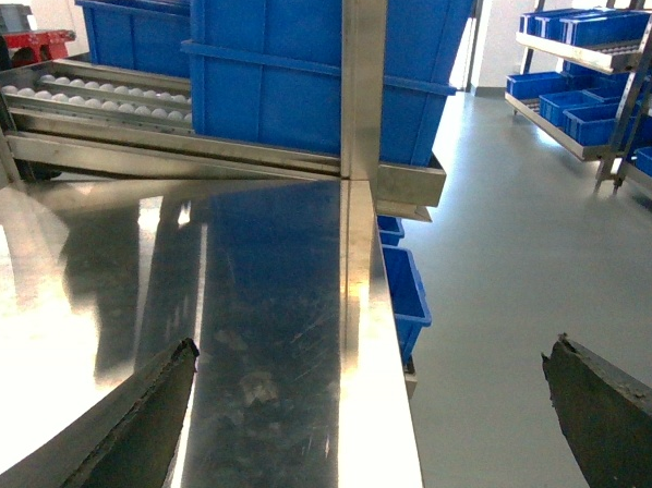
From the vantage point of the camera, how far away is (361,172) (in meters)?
0.75

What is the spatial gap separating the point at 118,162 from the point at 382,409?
649mm

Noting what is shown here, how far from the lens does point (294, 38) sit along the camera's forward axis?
2.414 ft

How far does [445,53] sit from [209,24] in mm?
397

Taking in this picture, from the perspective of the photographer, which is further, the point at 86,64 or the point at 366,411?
the point at 86,64

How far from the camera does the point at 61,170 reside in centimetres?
77.7

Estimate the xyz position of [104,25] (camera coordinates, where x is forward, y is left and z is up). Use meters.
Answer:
(1.160, 0.585, 0.577)

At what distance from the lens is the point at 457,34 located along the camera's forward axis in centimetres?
71.0

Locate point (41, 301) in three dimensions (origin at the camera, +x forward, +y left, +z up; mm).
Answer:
(452, 295, -60)

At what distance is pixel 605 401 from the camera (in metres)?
0.08

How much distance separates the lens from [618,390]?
76 millimetres

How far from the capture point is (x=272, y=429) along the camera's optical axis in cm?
31.7

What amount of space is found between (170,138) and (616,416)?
808 millimetres

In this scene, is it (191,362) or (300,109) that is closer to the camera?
(191,362)

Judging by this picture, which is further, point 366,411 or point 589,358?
point 366,411

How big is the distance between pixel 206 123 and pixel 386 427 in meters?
0.67

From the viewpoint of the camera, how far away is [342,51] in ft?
2.16

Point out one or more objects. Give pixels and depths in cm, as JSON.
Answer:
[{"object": "steel table", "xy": [268, 309], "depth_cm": 44.2}]
